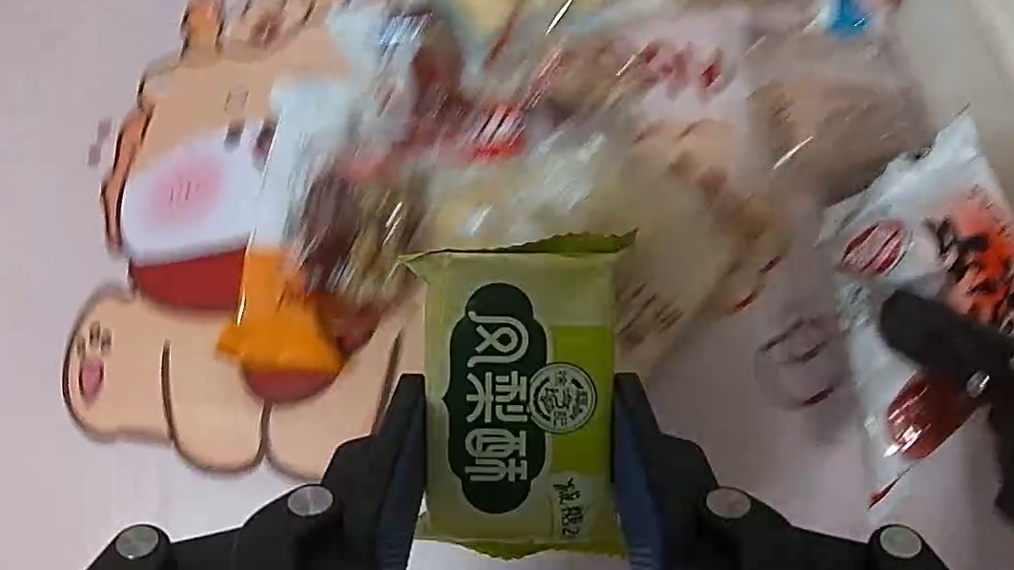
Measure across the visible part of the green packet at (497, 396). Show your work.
Physical size ≈ 3.3 cm
Endpoints: (427, 398), (610, 394)
Size in the image = √((610 - 427)² + (398 - 394)²) = 183 px
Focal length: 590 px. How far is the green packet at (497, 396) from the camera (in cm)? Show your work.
Distance from the camera = focal length × physical size / size in the image = 590 × 3.3 / 183 = 10.6 cm
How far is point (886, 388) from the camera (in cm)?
16.4
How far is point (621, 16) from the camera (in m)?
0.255
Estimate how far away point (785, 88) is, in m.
0.207
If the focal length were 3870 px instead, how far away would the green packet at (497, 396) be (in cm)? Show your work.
Distance from the camera = focal length × physical size / size in the image = 3870 × 3.3 / 183 = 69.8 cm
